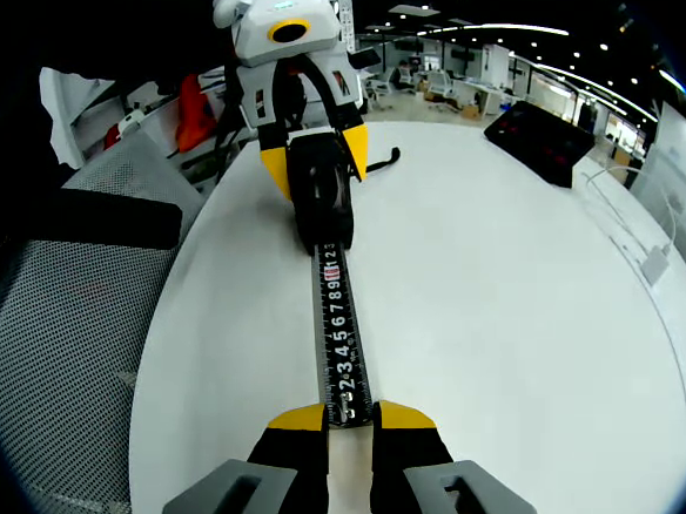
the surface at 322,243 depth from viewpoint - 19.8cm.
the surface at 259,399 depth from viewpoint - 12.1cm.
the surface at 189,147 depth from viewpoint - 95.7cm.
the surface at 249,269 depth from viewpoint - 19.5cm.
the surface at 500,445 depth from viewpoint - 8.5cm.
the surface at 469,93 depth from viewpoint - 291.0cm.
